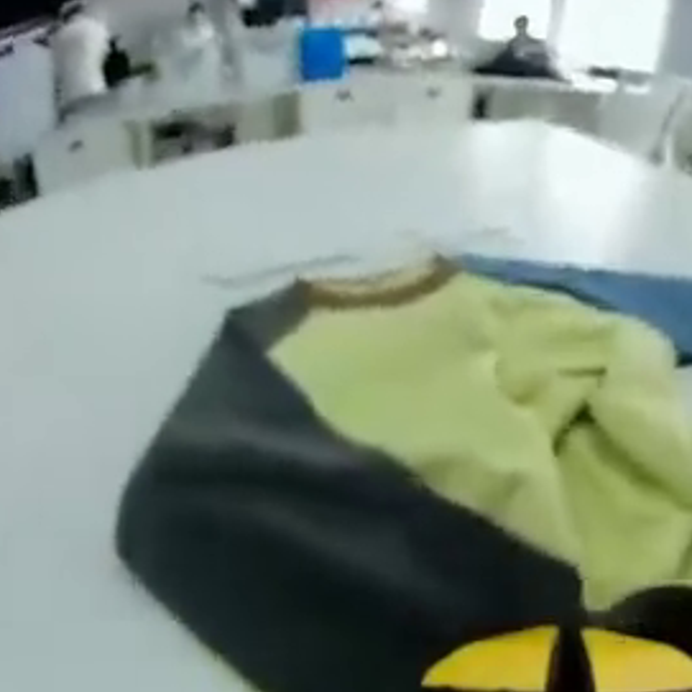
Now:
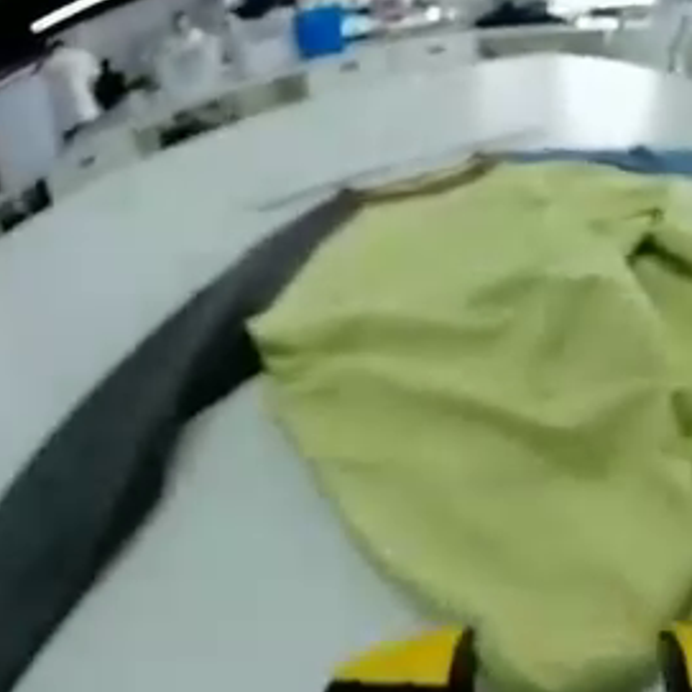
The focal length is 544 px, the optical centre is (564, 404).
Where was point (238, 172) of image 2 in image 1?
[204, 222]
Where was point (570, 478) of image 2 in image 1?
hidden
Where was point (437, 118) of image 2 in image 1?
[409, 195]
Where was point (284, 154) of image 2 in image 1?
[252, 210]
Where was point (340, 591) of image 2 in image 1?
out of view
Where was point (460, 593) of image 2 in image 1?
out of view
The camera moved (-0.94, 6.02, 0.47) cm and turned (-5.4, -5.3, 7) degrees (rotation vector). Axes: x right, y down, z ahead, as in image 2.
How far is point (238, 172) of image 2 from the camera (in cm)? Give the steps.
In image 1: (204, 222)
Lens distortion: too large to triangulate
Depth by eye ≈ 47.5 cm
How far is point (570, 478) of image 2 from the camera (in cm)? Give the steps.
In image 1: hidden, so can't triangulate
Depth by eye ≈ 17.0 cm
